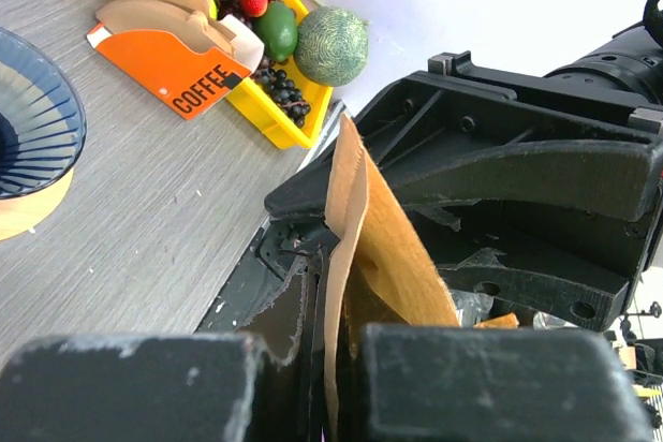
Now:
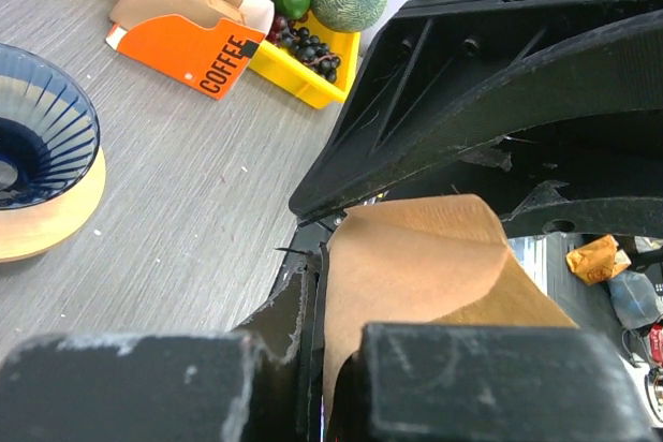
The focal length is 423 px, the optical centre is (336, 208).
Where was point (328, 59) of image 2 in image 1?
[300, 105]
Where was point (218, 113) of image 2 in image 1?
[184, 132]
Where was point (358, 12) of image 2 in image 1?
[337, 70]
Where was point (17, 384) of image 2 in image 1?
on the gripper
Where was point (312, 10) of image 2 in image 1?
[294, 57]
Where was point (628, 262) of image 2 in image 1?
hidden
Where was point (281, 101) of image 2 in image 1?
[247, 134]
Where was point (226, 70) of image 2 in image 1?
[204, 94]
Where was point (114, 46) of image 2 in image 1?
[93, 44]
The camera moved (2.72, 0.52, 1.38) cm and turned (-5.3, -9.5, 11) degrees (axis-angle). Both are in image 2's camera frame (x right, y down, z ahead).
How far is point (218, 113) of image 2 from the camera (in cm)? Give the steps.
Same point in image 1: (184, 132)
Lens distortion: small
Without the rotation = (184, 132) rotated by (5.3, 9.5, -11) degrees = (242, 119)
Shift in x = 242 - 218 = 24 px
Pixels from centre = 242 - 336 = -94 px
Depth = (focal length * move right - pixels from centre * move ahead) / shift = (423 * 2.72 - (-94) * 1.38) / 24 = (1150.56 - (-129.72)) / 24 = 1280.28 / 24 = 53.3 cm
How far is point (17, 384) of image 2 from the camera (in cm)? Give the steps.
Same point in image 1: it moves with the camera, so can't triangulate
Estimated depth ~ 3.1 cm
